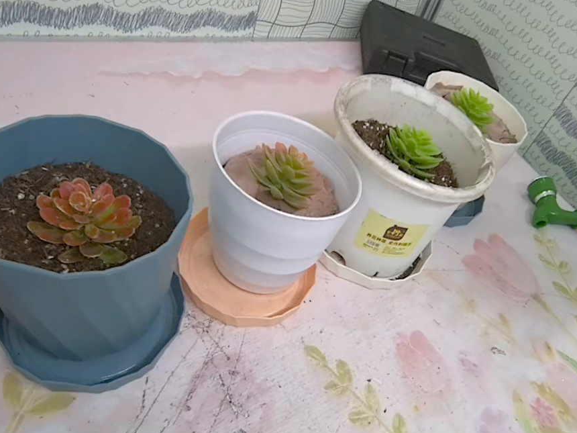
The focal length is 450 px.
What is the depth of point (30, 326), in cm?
29.1
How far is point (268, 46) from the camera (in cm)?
73.3
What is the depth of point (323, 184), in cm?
42.9
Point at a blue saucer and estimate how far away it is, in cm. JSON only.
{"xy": [96, 374], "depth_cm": 33.8}
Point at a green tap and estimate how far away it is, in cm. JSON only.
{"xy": [548, 215], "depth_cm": 67.2}
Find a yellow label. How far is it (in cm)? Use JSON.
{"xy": [387, 237], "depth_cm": 44.3}
